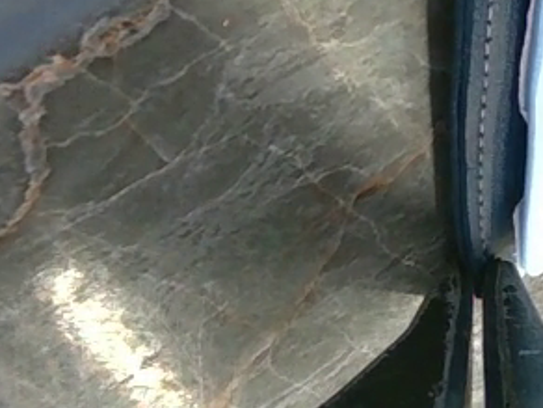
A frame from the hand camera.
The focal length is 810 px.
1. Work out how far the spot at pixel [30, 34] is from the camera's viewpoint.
Approx. 9.2 centimeters.
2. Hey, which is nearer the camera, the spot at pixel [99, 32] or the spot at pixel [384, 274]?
The spot at pixel [99, 32].
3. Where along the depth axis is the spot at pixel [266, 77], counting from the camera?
Approx. 10.5 centimeters.
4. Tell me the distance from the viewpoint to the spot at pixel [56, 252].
Approx. 11.0 centimeters.
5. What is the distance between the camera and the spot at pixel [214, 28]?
Approx. 9.8 centimeters.
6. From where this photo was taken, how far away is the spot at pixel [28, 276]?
Approx. 11.1 centimeters.
